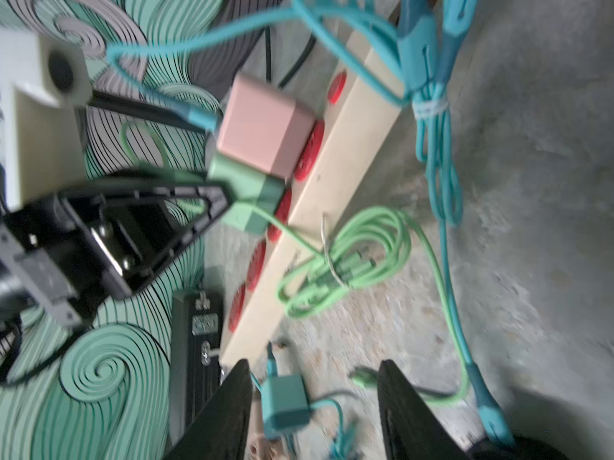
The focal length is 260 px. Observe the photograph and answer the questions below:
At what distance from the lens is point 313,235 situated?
0.162 meters

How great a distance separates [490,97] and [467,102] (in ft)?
0.040

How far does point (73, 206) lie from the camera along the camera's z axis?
139 millimetres

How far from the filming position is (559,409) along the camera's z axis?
0.117m

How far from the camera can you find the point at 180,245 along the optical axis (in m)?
0.165

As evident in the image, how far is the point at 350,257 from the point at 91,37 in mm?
596

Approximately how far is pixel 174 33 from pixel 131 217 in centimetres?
44.3

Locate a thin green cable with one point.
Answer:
(343,263)

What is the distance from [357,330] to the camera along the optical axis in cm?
21.5

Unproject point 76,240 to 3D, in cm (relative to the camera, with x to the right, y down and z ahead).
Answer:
(-12.8, 0.5, 14.6)

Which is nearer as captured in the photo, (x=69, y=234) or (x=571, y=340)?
(x=571, y=340)

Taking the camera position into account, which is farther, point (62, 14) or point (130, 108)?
point (130, 108)

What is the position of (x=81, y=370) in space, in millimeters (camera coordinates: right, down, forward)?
(-453, 263, 527)

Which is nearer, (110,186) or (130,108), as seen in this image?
(110,186)

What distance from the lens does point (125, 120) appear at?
622 mm

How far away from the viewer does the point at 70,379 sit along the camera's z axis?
20.38 inches

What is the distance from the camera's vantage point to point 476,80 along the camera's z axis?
150 millimetres

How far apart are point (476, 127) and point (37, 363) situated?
2.477ft
